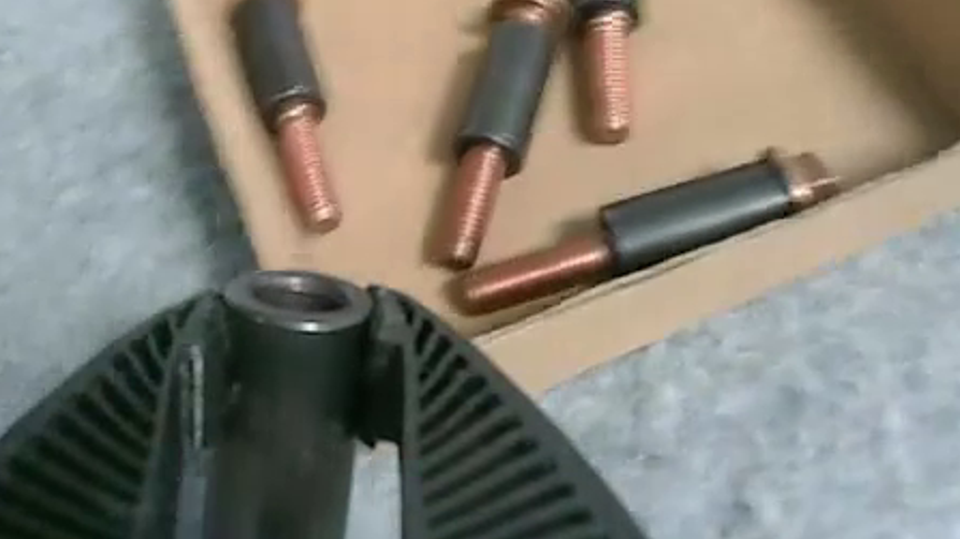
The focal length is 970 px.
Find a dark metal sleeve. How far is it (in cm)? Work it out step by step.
Pixel: (660, 224)
Edge pixels: (607, 242), (787, 183)
Apparent size = sqrt((787 - 607)**2 + (242 - 183)**2) = 189 px
Actual size ~ 3.6 cm
Depth = focal length * actual size / apparent size = 970 * 3.6 / 189 = 18.5 cm
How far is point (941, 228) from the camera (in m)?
0.195
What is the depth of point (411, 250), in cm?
21.7
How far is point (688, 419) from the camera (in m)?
0.184
